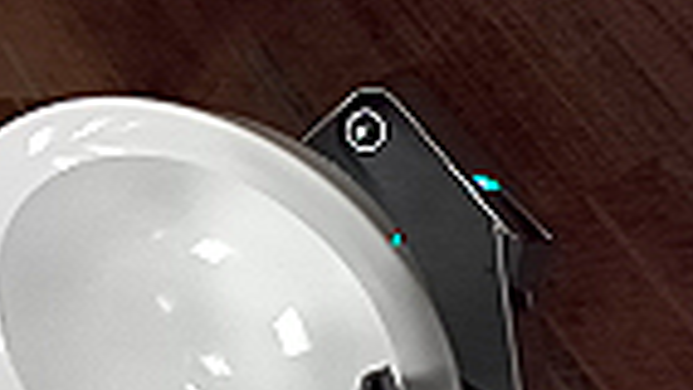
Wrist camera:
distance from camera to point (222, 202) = 6.2 inches.
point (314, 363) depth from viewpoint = 6.4 inches.
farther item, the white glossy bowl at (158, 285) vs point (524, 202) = Point (524, 202).
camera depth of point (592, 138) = 28.6 inches.
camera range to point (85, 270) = 6.4 inches.
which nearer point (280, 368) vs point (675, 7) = Point (280, 368).
